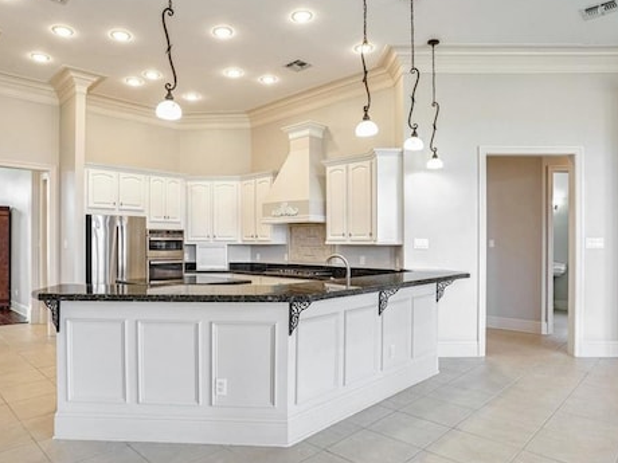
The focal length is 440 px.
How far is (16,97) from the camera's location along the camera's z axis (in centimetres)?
550

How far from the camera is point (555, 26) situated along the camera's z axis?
4.66 meters

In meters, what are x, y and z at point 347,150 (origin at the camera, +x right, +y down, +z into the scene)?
(0.49, -1.08, 6.07)

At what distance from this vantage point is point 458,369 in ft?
14.9

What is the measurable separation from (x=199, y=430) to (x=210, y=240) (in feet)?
14.2

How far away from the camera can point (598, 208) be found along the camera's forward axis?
17.2 ft

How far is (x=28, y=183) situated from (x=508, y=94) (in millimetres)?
7178

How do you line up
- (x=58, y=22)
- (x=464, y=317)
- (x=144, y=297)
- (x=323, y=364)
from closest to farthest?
1. (x=144, y=297)
2. (x=323, y=364)
3. (x=58, y=22)
4. (x=464, y=317)

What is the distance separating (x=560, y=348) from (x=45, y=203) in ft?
23.4

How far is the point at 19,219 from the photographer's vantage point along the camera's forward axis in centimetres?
765

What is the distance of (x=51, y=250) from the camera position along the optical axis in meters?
5.76

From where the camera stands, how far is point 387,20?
4.42 metres

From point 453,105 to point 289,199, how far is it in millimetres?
2288

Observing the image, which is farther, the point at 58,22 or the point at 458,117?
the point at 458,117

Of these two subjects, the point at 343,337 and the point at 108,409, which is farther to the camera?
the point at 343,337

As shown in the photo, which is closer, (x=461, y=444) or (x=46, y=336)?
(x=461, y=444)

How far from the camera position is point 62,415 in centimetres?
268

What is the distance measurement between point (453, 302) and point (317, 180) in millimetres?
2330

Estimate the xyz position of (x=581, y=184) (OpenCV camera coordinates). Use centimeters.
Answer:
(297, -51, 522)

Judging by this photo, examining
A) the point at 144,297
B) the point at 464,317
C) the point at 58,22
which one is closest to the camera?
the point at 144,297

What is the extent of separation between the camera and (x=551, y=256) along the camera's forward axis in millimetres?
6432

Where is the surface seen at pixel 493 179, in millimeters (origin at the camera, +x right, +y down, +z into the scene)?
(2658, -754, 6766)

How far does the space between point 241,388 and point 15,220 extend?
24.0 ft
